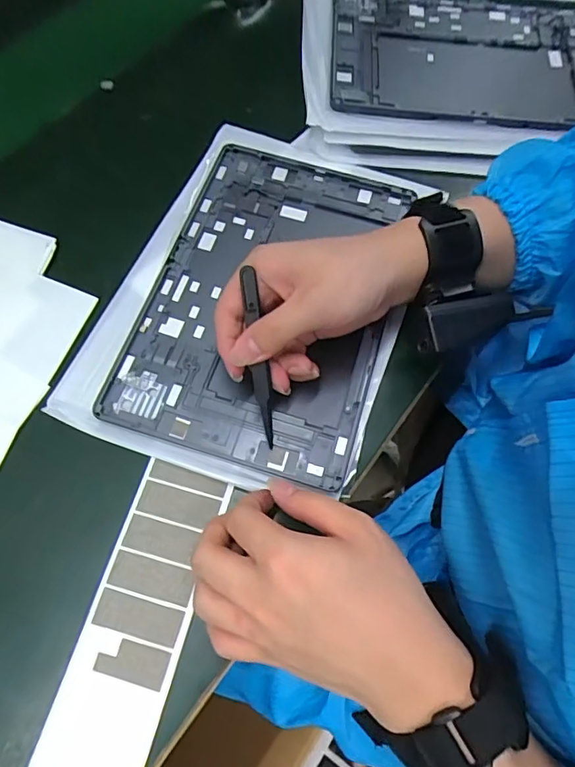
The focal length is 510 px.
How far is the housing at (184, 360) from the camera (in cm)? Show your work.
Edges: (314, 165), (215, 458)
Actual size ≈ 22.9 cm
Apparent size = √((314 - 215)² + (458 - 165)²) = 309 px
Depth = focal length × actual size / apparent size = 510 × 22.9 / 309 = 37.8 cm
